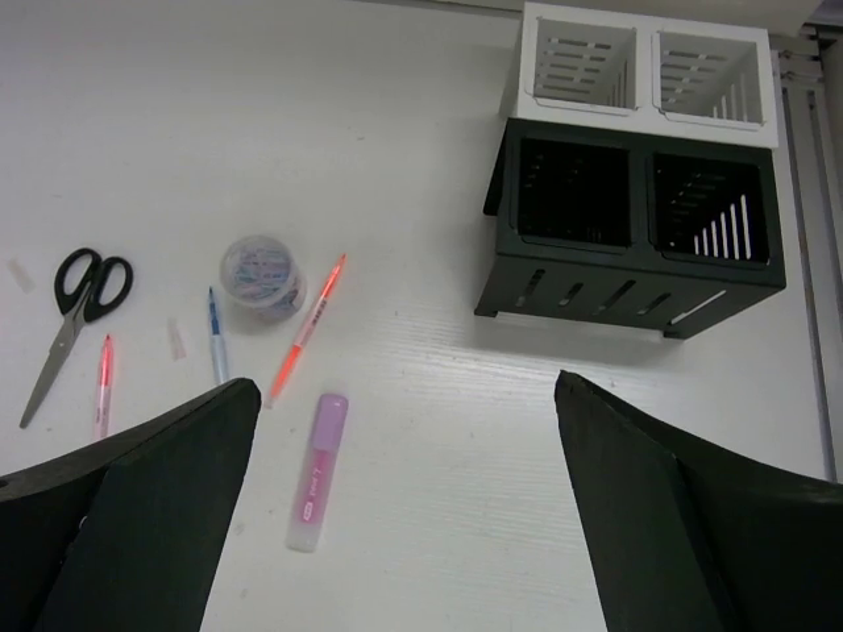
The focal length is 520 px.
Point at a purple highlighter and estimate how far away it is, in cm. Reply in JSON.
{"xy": [318, 472], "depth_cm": 40.2}
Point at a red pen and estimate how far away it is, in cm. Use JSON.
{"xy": [104, 382], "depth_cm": 42.6}
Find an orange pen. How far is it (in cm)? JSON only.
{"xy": [306, 328], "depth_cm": 44.2}
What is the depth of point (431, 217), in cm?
48.2
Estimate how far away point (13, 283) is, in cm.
45.0
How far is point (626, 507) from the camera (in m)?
0.098
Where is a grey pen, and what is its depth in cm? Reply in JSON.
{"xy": [217, 336], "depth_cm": 43.7}
